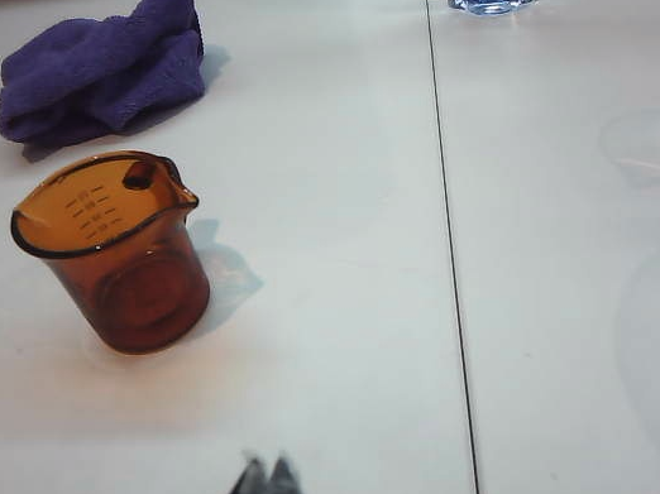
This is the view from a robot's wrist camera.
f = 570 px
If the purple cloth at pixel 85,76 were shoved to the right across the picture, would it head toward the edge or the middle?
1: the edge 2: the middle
2
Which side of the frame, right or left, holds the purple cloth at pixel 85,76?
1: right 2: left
2
